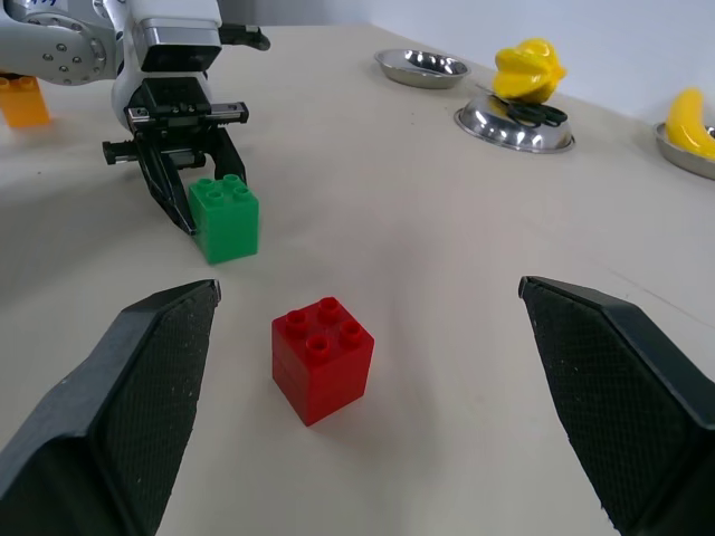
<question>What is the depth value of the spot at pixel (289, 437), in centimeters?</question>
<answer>18.8cm</answer>
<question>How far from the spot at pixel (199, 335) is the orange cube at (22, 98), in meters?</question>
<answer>0.400m</answer>
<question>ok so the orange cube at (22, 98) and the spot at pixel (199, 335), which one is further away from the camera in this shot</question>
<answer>the orange cube at (22, 98)</answer>
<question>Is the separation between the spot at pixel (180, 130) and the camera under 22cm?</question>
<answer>no</answer>
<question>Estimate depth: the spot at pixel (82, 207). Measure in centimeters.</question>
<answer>30.1cm</answer>
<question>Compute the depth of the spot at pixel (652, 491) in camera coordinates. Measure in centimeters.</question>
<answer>6.2cm</answer>
